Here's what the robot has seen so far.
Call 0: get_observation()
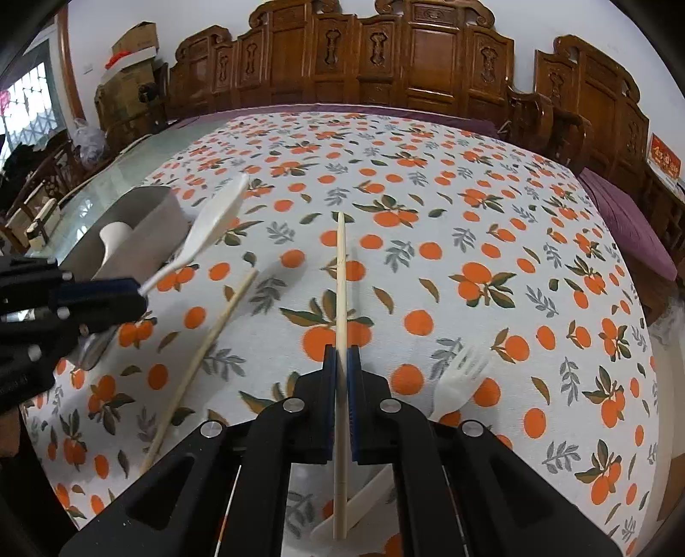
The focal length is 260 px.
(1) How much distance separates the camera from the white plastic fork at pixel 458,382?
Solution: roughly 0.148 m
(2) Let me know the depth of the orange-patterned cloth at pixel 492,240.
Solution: roughly 0.226 m
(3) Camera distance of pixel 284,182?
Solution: roughly 0.304 m
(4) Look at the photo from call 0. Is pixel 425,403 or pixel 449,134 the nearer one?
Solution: pixel 425,403
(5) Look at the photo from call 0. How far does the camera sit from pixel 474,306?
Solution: roughly 0.183 m
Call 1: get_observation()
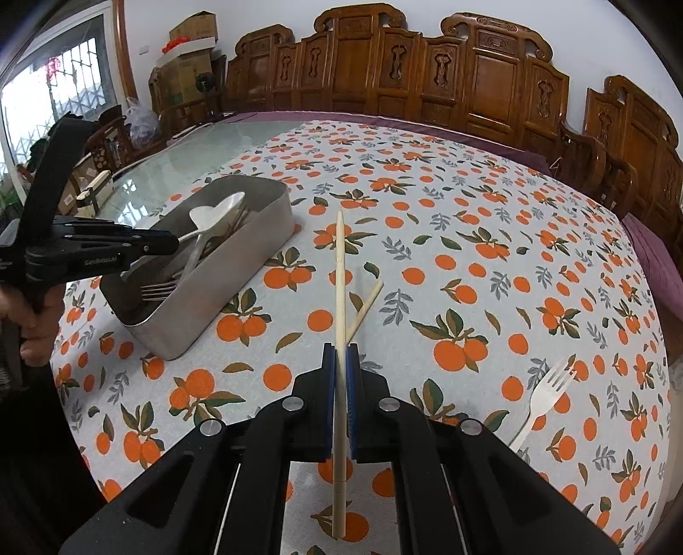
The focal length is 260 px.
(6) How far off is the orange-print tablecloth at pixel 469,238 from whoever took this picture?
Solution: roughly 0.270 m
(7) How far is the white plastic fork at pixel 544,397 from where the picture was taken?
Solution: roughly 0.148 m
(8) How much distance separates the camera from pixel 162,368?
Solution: roughly 0.182 m
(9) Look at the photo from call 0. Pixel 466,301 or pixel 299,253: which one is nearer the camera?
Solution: pixel 466,301
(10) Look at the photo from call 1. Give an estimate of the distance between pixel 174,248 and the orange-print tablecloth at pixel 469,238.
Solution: roughly 0.308 m
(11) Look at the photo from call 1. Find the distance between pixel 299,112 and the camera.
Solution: roughly 1.208 m
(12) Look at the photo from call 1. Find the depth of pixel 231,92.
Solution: roughly 1.422 m
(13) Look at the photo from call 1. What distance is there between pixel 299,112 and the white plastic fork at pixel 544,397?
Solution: roughly 1.543 m
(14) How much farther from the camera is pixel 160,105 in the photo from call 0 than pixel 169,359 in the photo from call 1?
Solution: 1.009 m
